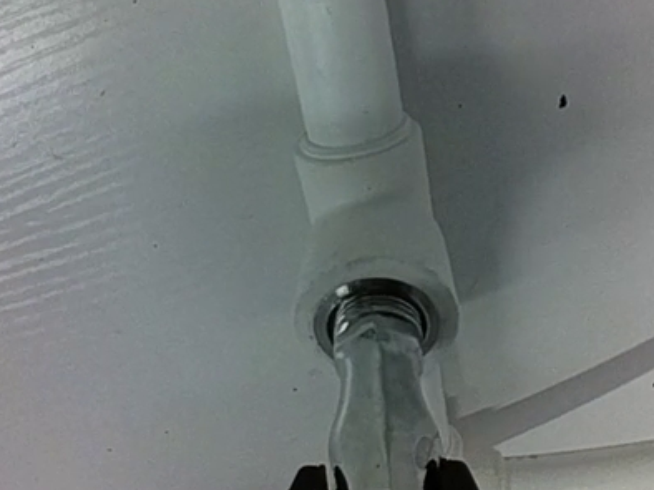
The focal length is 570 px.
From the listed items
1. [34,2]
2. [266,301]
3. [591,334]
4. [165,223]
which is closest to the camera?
[34,2]

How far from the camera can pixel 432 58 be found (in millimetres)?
159

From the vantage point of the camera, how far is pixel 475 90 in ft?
0.549

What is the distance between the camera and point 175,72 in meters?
0.142

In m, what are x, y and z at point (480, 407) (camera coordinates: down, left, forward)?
(0.072, -0.066, 0.237)

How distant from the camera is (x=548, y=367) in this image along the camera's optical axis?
0.239 m

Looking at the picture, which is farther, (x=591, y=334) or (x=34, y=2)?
(x=591, y=334)

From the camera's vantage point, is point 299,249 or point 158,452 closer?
point 299,249

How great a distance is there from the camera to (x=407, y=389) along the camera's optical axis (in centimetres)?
10.1

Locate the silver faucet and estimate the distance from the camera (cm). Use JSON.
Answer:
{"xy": [382, 396], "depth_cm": 9.9}

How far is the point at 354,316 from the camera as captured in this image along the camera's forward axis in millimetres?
120

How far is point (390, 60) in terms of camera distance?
133 mm

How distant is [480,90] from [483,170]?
1.08 inches

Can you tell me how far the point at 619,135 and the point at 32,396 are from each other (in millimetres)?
230

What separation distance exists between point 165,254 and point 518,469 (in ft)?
0.514

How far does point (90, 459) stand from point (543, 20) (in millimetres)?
221

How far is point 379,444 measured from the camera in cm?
9.0

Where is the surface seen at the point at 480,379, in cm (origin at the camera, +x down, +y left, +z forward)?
(5.7, -6.3, 22.7)
